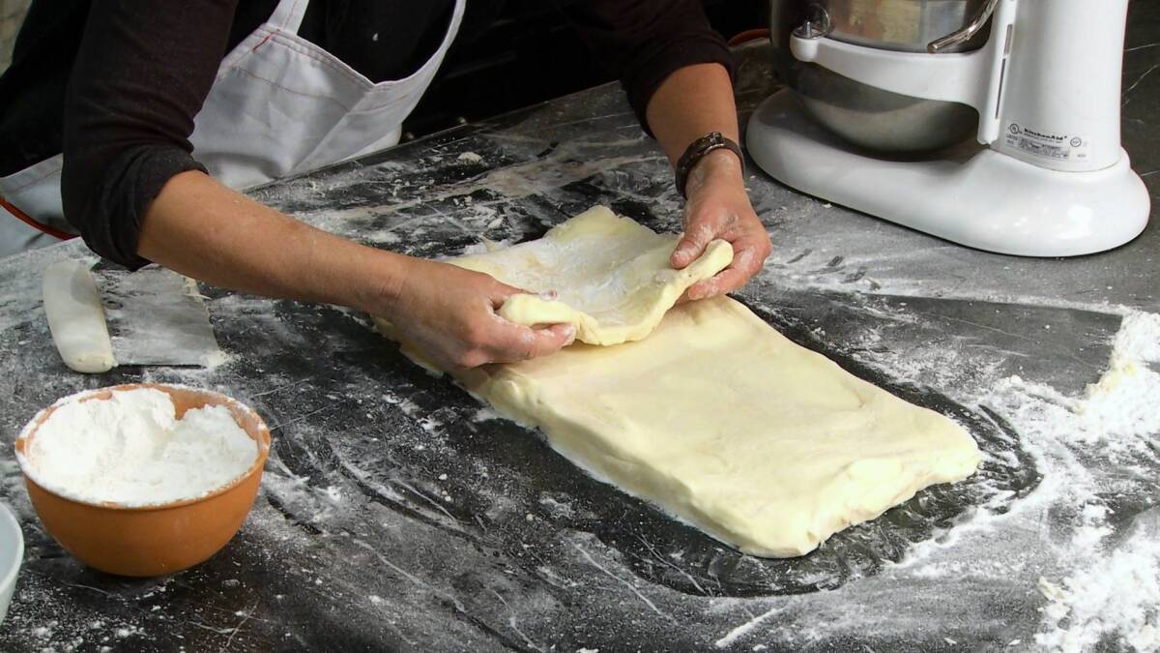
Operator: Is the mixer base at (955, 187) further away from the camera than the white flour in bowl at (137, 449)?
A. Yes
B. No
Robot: A
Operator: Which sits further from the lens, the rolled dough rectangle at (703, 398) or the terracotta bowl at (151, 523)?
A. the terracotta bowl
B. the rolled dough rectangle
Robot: B
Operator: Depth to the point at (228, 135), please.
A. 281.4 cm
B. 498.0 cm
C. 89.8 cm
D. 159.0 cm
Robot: D
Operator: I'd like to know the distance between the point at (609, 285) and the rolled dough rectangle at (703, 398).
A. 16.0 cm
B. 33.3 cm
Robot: A
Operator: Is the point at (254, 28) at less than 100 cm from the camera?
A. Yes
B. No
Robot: B
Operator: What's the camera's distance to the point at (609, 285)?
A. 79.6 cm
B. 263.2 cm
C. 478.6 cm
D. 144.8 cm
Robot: D
